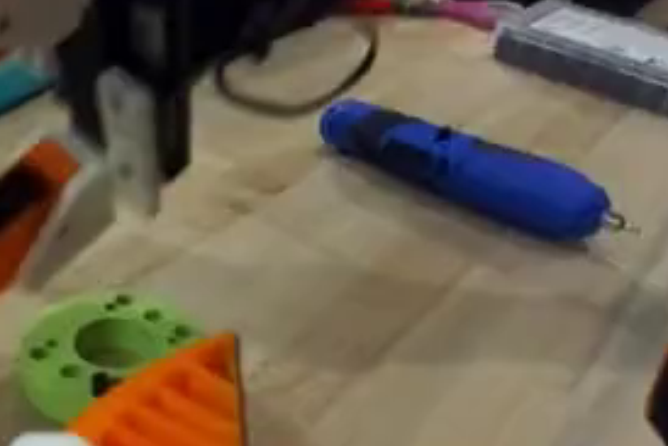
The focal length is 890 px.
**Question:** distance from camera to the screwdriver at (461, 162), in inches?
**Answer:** The screwdriver at (461, 162) has a depth from the camera of 22.8 inches.

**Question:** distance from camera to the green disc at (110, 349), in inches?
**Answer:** The green disc at (110, 349) has a depth from the camera of 17.2 inches.

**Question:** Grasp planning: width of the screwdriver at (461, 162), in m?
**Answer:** The screwdriver at (461, 162) measures 0.043 metres across.

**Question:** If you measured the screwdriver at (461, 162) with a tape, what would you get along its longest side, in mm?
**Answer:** The maximum extent of the screwdriver at (461, 162) is roughly 225 millimetres.

